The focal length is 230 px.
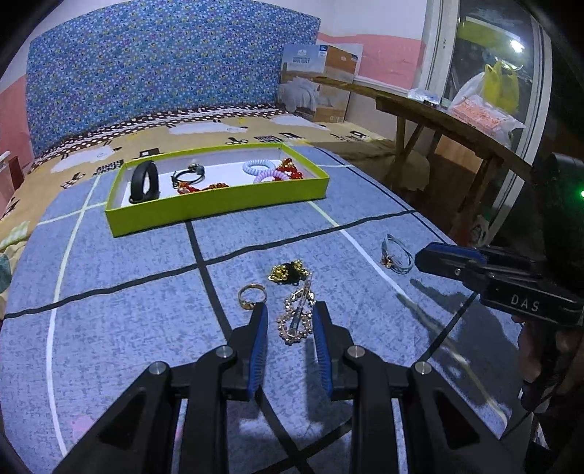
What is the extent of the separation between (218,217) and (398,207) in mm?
272

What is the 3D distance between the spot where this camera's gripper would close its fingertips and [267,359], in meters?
0.038

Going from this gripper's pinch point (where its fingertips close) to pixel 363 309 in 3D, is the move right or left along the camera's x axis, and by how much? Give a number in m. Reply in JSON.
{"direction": "right", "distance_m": 0.062}

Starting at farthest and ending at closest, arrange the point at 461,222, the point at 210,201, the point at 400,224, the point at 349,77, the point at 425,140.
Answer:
the point at 349,77, the point at 425,140, the point at 461,222, the point at 400,224, the point at 210,201

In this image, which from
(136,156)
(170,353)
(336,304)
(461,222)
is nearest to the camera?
(170,353)

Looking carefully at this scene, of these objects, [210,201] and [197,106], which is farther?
[197,106]

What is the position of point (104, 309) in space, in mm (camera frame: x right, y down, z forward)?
(-147, 47, 130)

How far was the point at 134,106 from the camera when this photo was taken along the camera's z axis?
84.5 centimetres

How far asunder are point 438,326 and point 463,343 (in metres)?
0.035

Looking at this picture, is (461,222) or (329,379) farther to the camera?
(461,222)

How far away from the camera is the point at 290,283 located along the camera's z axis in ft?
0.606

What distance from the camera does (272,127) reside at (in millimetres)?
930

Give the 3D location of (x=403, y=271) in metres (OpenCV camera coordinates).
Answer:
(0.123, 0.022, 0.218)

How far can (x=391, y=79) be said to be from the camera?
0.987m

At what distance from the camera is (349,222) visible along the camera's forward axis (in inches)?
10.59

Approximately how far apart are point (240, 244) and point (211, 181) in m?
0.143

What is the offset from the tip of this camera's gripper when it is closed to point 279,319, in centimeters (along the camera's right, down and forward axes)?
(-0.7, 1.5, 2.7)

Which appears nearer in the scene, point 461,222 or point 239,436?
point 239,436

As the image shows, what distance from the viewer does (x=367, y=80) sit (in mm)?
1098

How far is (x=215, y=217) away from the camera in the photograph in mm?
238

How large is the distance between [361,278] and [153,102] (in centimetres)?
140.3

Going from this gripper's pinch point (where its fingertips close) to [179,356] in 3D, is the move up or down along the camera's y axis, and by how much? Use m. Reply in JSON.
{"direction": "down", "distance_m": 0.034}

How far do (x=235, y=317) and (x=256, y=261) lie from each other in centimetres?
5.9

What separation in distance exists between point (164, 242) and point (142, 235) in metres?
0.032

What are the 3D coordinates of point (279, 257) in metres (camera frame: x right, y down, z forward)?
(-0.009, 0.007, 0.205)

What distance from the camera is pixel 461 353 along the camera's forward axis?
0.144 meters

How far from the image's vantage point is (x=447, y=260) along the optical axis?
0.445 ft
